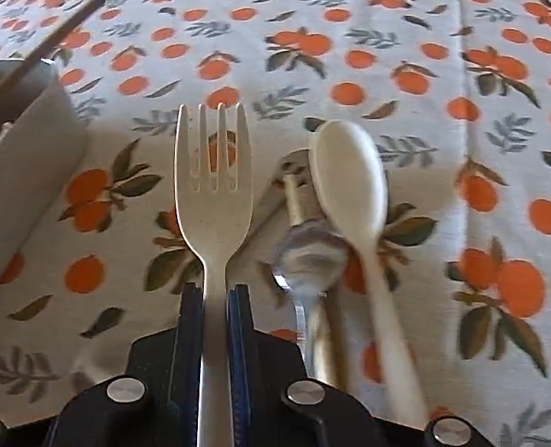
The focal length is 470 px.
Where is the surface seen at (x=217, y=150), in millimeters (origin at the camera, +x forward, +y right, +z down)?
(154, -19, -24)

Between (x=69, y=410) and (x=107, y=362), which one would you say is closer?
(x=69, y=410)

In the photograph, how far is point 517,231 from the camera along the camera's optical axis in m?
0.199

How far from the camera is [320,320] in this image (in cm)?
17.3

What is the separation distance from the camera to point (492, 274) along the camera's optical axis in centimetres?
18.8

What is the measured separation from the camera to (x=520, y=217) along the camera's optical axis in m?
0.204

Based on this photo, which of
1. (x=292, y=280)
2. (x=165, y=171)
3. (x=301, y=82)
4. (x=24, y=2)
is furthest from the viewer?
(x=24, y=2)

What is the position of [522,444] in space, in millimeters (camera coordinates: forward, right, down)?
(144, 94, 83)

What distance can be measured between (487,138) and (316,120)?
0.317 feet

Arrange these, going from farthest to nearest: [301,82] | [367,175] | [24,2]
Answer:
1. [24,2]
2. [301,82]
3. [367,175]

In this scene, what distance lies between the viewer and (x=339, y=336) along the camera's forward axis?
0.180m

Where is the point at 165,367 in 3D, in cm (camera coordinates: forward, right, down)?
(9.0, -2.1, 2.9)

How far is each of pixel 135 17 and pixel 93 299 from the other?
27.1 centimetres

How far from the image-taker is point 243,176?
0.491ft

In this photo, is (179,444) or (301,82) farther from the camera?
(301,82)

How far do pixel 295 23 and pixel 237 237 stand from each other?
0.785 ft

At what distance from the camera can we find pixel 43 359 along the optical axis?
0.599 feet

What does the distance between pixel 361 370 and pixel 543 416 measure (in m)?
0.078

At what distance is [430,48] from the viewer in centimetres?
29.0

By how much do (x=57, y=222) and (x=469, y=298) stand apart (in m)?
0.205

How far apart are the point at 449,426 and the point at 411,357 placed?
9.6 centimetres

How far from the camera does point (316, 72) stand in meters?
0.285

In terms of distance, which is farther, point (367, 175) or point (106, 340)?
point (367, 175)
